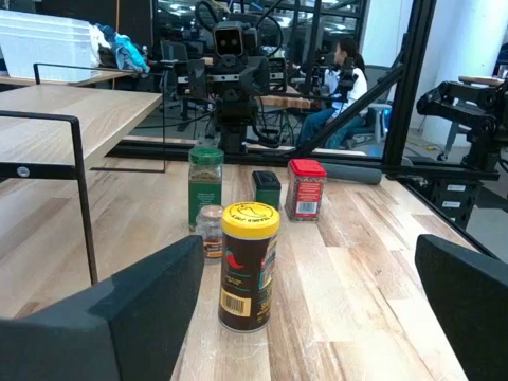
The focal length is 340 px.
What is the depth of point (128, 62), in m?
3.53
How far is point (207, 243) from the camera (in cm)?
39.7
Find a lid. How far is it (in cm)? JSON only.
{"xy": [250, 217], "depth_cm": 28.2}
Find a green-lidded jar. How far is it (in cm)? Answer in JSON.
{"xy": [204, 183], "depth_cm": 44.3}
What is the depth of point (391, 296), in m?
0.38
